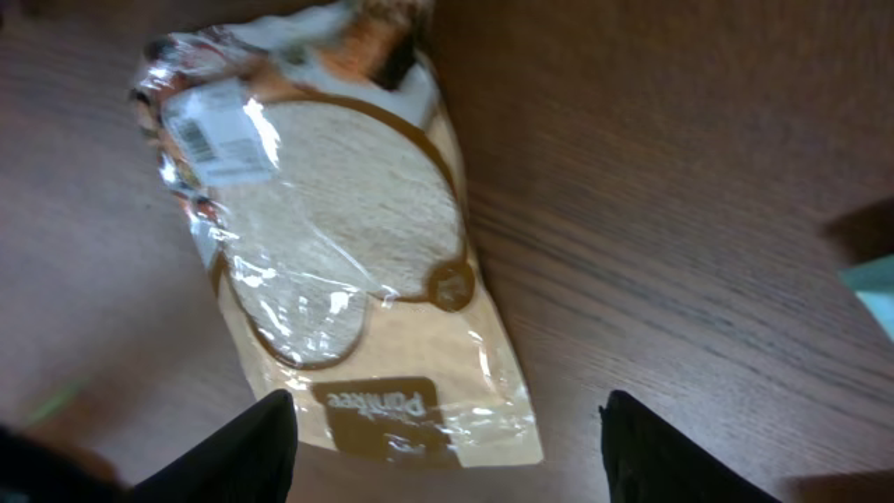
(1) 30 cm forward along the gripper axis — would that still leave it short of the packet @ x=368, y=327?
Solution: No
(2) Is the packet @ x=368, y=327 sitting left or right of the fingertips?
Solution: Left
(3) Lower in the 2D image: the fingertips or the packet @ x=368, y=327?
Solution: The fingertips
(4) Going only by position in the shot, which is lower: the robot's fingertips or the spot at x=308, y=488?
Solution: The spot at x=308, y=488
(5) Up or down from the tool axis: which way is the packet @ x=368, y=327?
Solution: Down
